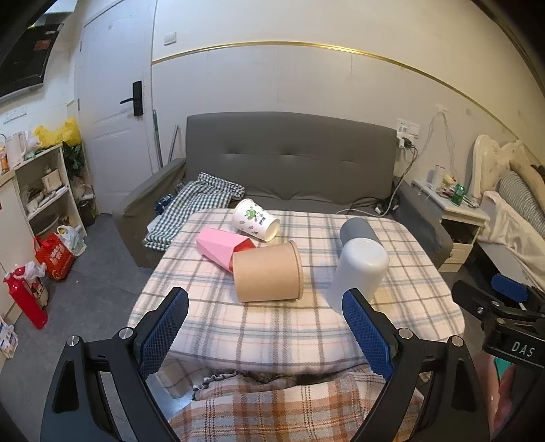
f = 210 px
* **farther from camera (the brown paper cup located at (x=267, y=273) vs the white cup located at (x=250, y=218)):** white cup
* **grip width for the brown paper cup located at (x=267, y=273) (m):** 0.087
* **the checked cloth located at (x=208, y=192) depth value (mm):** 1002
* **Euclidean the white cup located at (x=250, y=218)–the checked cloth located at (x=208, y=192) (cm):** 66.4
